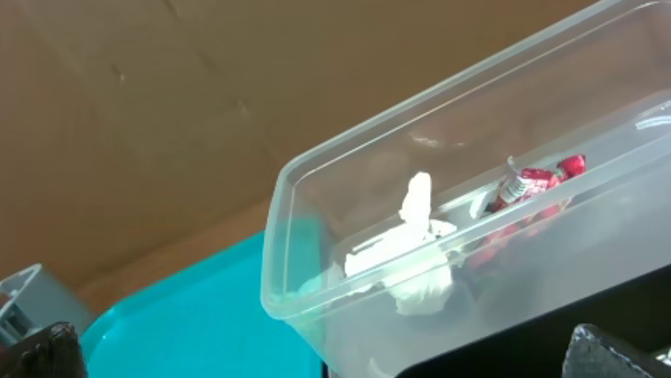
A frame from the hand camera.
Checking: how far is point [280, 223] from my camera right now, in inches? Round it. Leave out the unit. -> 14
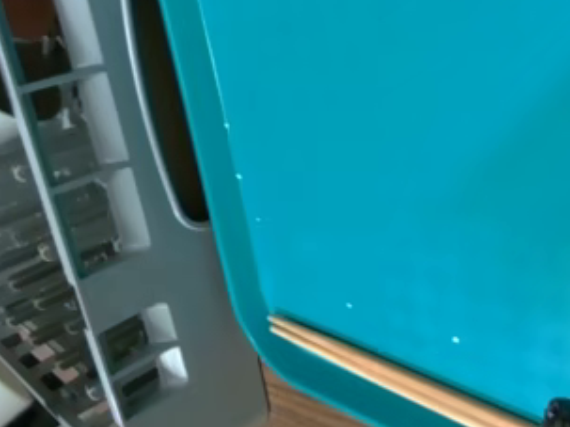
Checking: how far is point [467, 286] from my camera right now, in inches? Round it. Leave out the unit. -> 10
